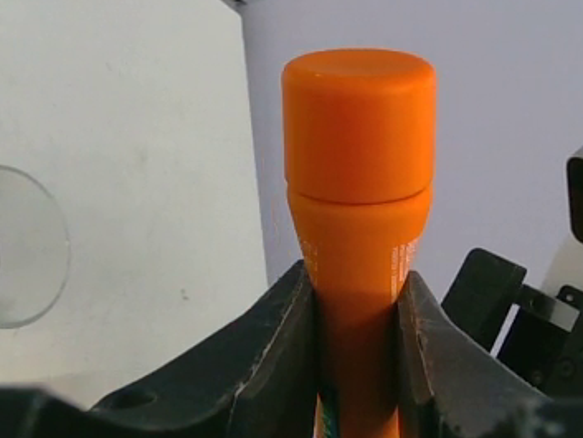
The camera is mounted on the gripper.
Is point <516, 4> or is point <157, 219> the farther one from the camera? point <516, 4>
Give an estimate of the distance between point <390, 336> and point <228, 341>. About 1.6 in.
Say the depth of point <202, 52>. About 31.2 in from the camera.
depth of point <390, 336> Looks like 5.0 in.
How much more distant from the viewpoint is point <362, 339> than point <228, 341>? Close to 1.0 in.
